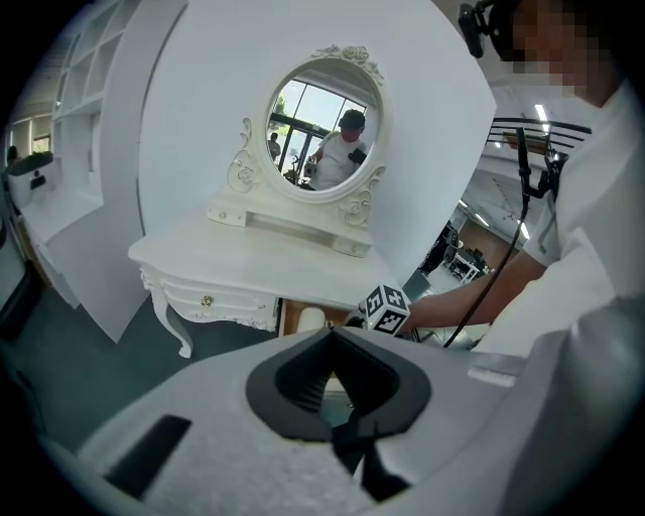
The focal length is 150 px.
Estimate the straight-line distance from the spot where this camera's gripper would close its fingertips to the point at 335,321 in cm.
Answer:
46.9

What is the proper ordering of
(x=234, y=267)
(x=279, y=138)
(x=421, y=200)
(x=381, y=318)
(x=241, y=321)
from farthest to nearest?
(x=421, y=200) > (x=279, y=138) > (x=241, y=321) > (x=234, y=267) > (x=381, y=318)

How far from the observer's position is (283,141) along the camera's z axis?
549mm

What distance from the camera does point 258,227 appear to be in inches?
24.62

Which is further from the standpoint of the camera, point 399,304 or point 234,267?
point 234,267

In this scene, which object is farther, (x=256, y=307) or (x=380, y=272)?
(x=380, y=272)

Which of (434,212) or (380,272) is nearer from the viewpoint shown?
(380,272)

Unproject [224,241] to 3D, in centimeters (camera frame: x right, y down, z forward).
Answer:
(-35.7, -5.4, 47.2)

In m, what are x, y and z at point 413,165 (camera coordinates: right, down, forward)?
(0.435, -0.455, 0.630)

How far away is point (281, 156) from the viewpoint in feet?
1.907

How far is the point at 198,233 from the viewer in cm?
44.8

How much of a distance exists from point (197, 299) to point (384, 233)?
2.925ft

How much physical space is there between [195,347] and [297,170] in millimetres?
1200

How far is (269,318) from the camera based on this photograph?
1.576 feet

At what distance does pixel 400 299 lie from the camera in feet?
0.946

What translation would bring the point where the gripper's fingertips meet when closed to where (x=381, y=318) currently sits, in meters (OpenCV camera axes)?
(0.096, 0.065, 0.157)

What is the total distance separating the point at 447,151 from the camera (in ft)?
1.933

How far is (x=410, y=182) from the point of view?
26.69 inches

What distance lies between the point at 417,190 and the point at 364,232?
0.377 metres

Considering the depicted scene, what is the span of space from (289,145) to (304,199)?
0.815 feet

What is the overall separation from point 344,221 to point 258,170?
1.477ft

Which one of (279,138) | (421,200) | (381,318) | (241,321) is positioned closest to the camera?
(381,318)

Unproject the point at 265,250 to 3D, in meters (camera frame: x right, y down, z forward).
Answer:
(-0.215, -0.023, 0.516)

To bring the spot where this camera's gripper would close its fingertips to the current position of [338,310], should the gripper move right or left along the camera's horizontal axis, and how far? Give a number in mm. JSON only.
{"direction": "right", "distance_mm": 38}

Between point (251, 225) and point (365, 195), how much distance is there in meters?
0.535

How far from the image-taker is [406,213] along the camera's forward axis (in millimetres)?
772

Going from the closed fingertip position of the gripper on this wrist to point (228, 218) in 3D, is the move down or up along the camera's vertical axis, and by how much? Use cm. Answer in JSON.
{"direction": "up", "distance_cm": 20.9}
